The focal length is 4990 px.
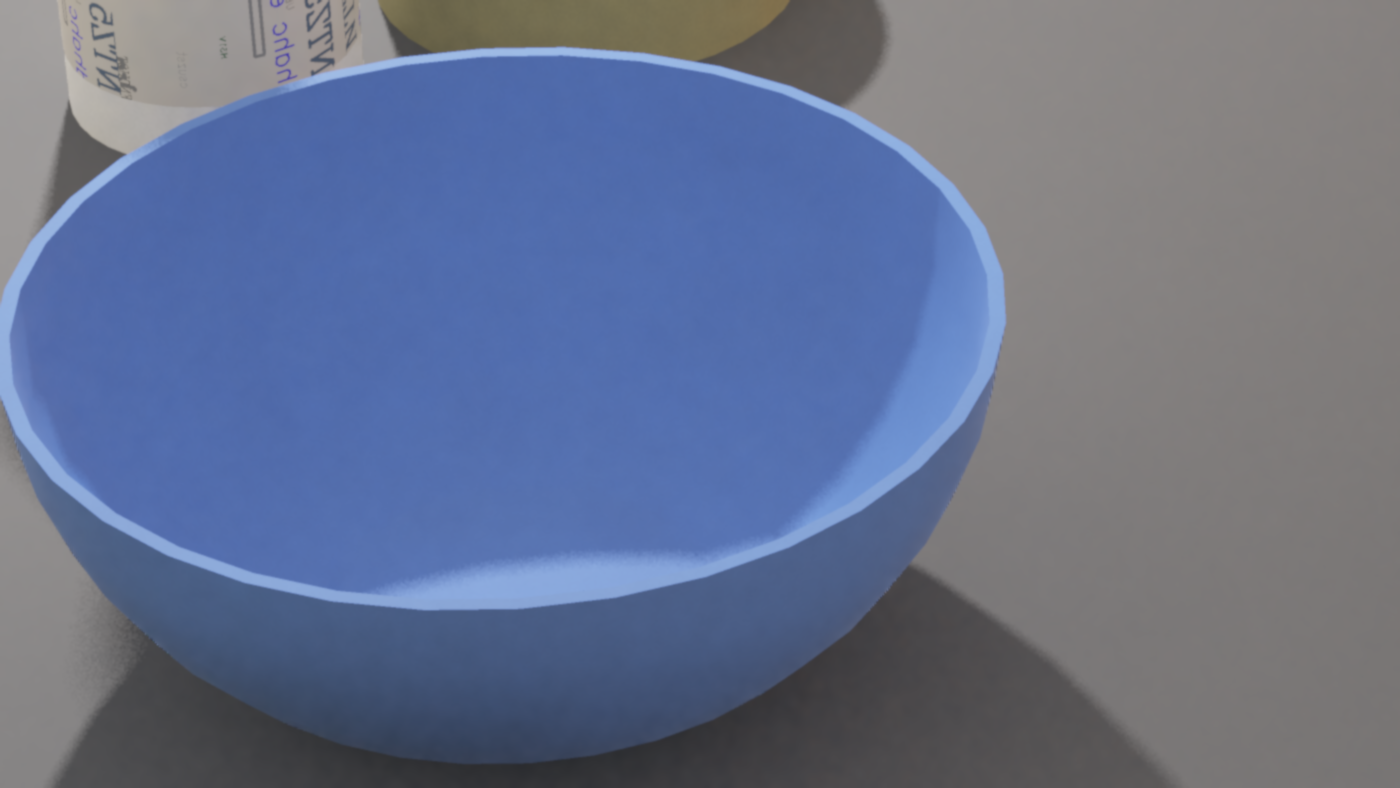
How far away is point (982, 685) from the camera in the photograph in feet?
3.126

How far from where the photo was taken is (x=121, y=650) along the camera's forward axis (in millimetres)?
970

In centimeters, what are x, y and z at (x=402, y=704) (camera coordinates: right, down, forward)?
(-5.2, 5.5, 87.8)

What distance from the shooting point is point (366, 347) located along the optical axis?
101.3cm

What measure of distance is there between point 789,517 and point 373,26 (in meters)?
0.233

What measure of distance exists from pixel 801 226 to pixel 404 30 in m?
0.191

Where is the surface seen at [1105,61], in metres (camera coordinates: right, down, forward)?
(0.093, -0.076, 1.142)

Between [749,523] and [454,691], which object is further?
[749,523]

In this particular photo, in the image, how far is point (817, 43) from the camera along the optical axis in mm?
1152

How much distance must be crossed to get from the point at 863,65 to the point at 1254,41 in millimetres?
90

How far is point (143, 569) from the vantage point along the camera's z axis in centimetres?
88.1

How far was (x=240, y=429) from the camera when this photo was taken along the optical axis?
0.995m

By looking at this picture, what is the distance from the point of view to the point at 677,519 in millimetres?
992

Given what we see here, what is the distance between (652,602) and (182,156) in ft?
0.587

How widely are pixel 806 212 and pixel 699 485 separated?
0.059m

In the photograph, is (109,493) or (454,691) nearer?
(454,691)

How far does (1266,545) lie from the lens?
0.987 meters

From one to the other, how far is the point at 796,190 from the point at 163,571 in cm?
18.2

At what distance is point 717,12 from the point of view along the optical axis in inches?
45.04

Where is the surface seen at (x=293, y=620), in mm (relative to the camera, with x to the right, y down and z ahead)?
(-71, 39, 867)
